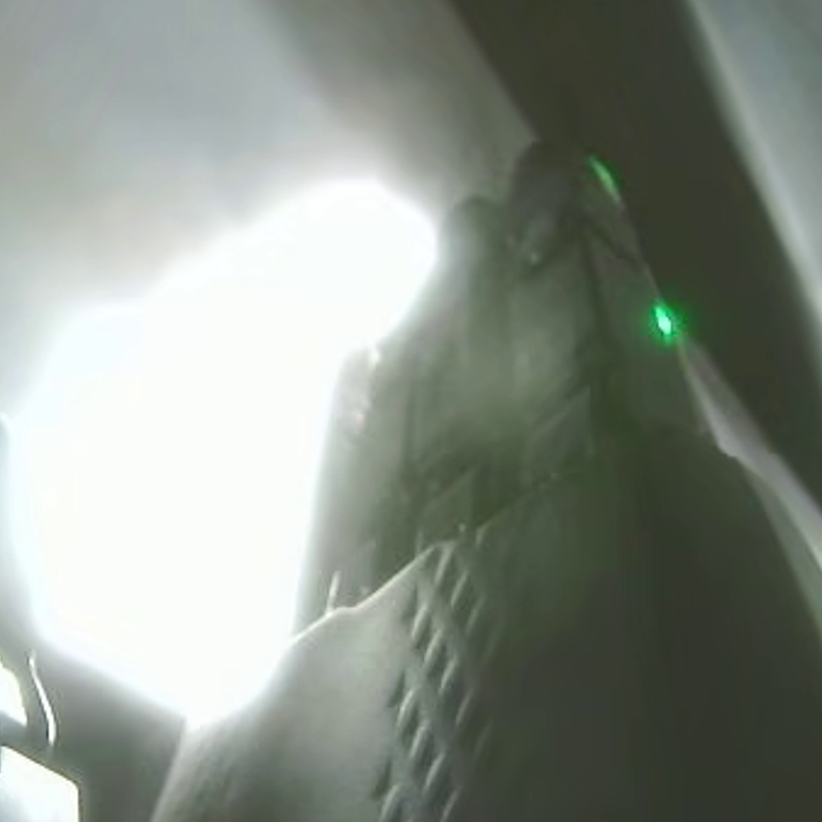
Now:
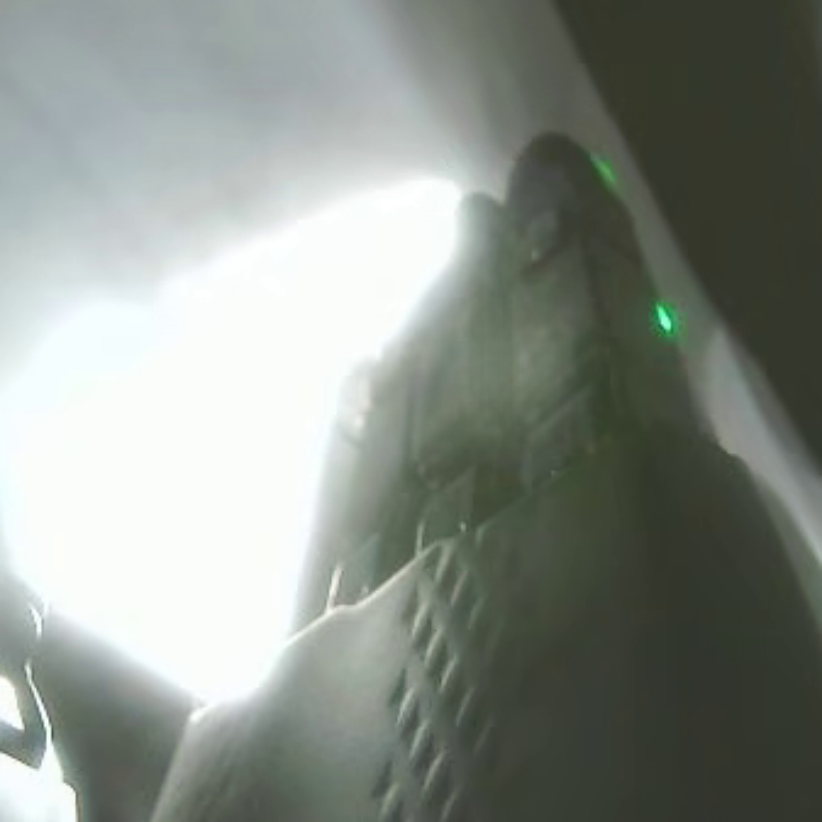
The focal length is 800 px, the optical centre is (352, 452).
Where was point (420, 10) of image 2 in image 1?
[327, 30]
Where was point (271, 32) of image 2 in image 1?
[190, 61]
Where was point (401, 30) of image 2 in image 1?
[310, 50]
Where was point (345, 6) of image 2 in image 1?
[255, 31]
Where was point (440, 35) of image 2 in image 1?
[348, 52]
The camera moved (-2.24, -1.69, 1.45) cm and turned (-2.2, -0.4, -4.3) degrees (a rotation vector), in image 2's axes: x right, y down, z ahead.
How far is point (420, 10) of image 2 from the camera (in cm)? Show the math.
Same point in image 1: (327, 30)
Lens distortion: small
Corrected for the turn = (327, 30) rotated by (2.2, 0.4, 4.3) degrees = (366, -11)
Parallax in x = 366 − 420 = -54 px
Pixels from centre = 366 − 352 = 14 px
Depth = (focal length × move right − pixels from centre × move ahead) / parallax = (800 × (-2.24) − 14 × 1.45) / (-54) = (-1792 − 20.3) / (-54) = -1812.3 / (-54) = 33.6 cm
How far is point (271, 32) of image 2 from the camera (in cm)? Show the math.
Same point in image 1: (190, 61)
Lens distortion: small
Corrected for the turn = (190, 61) rotated by (2.2, 0.4, 4.3) degrees = (224, 12)
Parallax in x = 224 − 271 = -47 px
Pixels from centre = 224 − 352 = -128 px
Depth = (focal length × move right − pixels from centre × move ahead) / parallax = (800 × (-2.24) − (-128) × 1.45) / (-47) = (-1792 − (-185.6)) / (-47) = -1606.4 / (-47) = 34.2 cm
